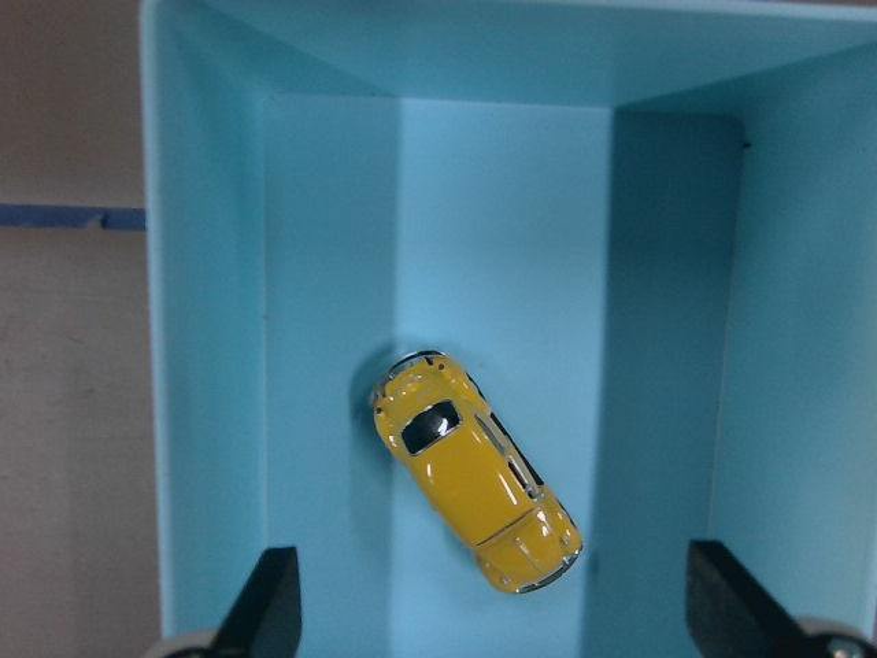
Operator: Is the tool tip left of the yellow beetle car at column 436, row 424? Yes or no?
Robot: no
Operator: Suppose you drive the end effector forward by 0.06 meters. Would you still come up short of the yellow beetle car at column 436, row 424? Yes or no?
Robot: yes
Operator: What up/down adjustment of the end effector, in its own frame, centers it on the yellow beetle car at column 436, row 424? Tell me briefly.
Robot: 0.006 meters up in the wrist view.
